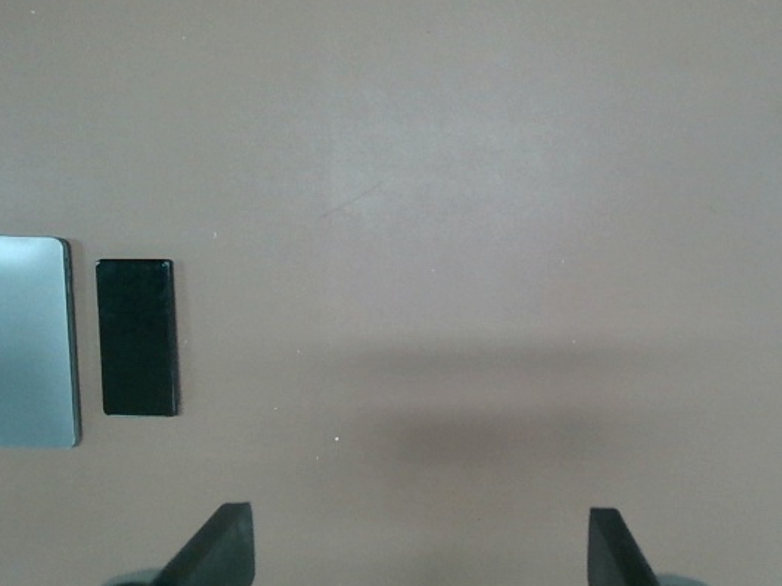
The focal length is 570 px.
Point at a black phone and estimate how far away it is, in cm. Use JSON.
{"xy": [134, 287], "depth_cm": 55.4}
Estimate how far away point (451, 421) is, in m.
0.576
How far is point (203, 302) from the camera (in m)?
0.563
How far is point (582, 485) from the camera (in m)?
0.584
